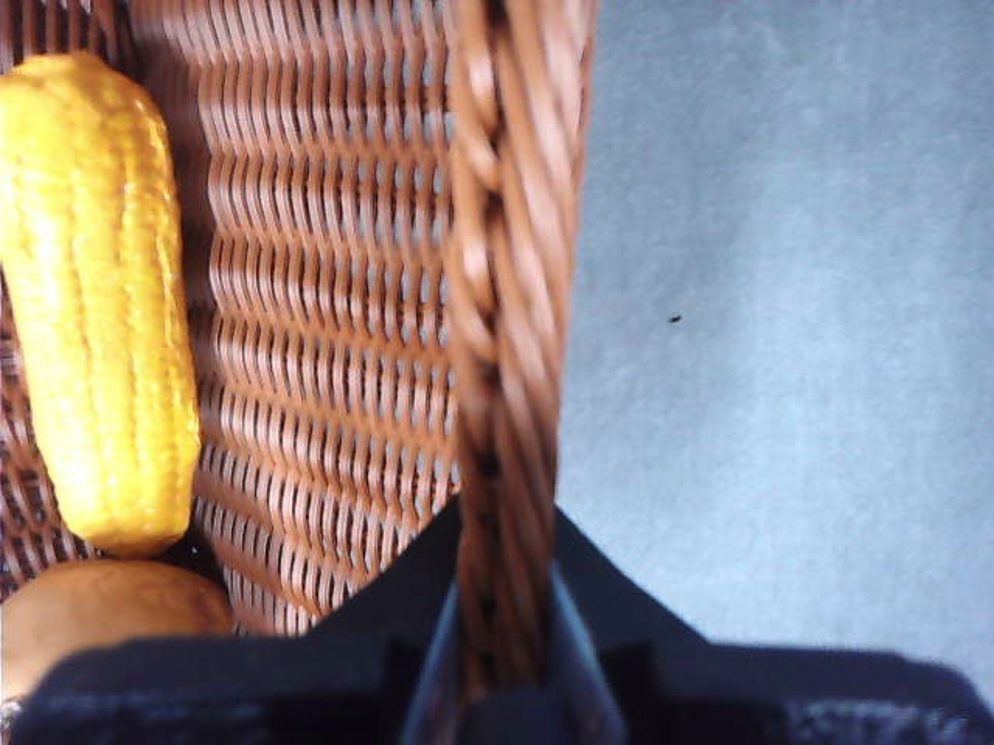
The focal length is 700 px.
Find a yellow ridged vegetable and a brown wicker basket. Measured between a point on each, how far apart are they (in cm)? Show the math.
Yellow ridged vegetable: at (87, 190), depth: about 17.4 cm
Brown wicker basket: at (378, 154), depth: about 16.4 cm
Offset across the image: about 7.4 cm
Depth offset = 17.4 - 16.4 = 1.0 cm
Straight-line distance = sqrt(offset across the image^2 + depth offset^2) = sqrt(7.4^2 + 1.0^2) = 7.5 cm
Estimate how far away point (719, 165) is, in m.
0.314
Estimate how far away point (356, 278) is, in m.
0.172
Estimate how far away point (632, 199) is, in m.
0.319
